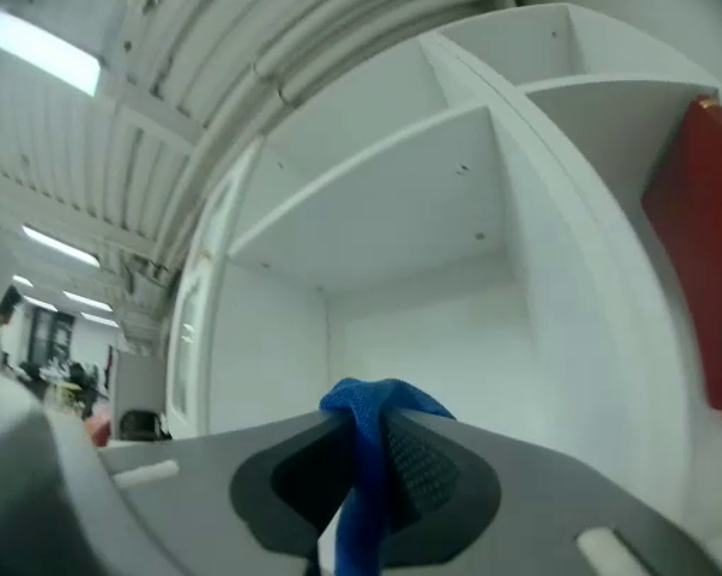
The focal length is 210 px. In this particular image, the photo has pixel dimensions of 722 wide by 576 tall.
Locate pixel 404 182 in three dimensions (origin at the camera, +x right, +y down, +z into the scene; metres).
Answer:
(0.042, -0.107, 0.202)

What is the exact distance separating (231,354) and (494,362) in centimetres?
39.1

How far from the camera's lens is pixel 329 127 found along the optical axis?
0.420 meters

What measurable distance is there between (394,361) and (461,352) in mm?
117

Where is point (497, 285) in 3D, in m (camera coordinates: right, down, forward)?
(0.206, -0.007, 0.289)

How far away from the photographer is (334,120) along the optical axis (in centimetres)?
40.5

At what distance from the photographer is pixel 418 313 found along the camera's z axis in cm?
35.4

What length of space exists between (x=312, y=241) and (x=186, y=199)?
174.4cm

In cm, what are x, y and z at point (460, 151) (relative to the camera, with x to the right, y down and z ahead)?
(8.7, -12.5, 16.4)

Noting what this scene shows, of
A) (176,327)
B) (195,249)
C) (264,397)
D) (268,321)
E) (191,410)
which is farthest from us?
(195,249)

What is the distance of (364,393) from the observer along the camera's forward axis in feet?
0.314

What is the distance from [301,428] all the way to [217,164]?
160.1 cm

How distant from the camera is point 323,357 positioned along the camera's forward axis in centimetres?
42.9

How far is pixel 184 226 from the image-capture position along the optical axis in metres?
1.543

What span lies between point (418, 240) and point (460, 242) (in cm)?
6.4

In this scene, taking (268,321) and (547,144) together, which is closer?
(547,144)

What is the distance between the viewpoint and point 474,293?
1.007ft

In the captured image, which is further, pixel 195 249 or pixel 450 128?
pixel 195 249

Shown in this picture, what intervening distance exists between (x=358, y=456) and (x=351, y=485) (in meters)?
0.018

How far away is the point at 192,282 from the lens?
387 mm

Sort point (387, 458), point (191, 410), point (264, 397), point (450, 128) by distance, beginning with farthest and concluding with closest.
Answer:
1. point (264, 397)
2. point (191, 410)
3. point (450, 128)
4. point (387, 458)

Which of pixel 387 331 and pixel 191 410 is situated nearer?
pixel 191 410

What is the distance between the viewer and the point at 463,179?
0.191 m
